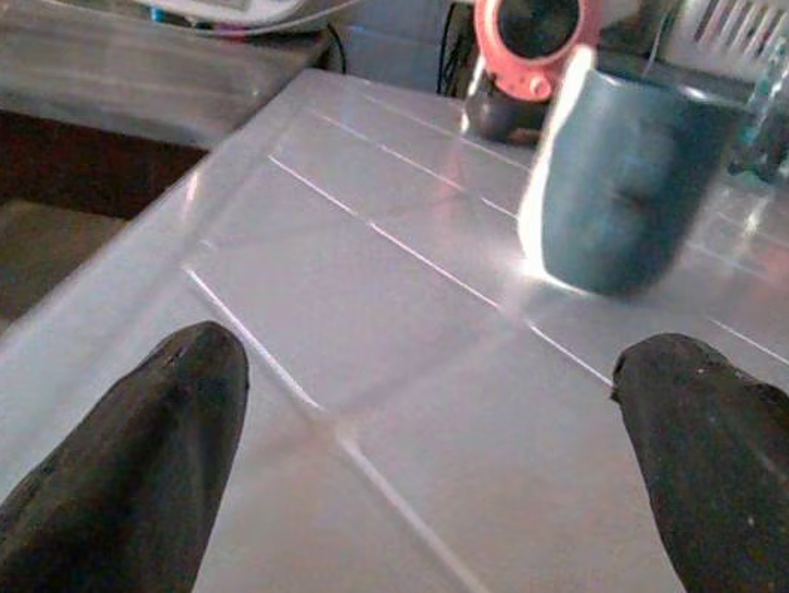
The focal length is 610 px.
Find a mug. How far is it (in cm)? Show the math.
Location: (630, 152)
Edges: (538, 150), (696, 211)
Size in the image = sqrt((696 - 538)^2 + (211 - 150)^2) = 169 px
True size: about 7.9 cm
Depth = focal length * true size / size in the image = 610 * 7.9 / 169 = 28.5 cm
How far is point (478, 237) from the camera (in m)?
0.332
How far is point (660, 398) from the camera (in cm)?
8.9
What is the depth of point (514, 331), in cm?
24.8
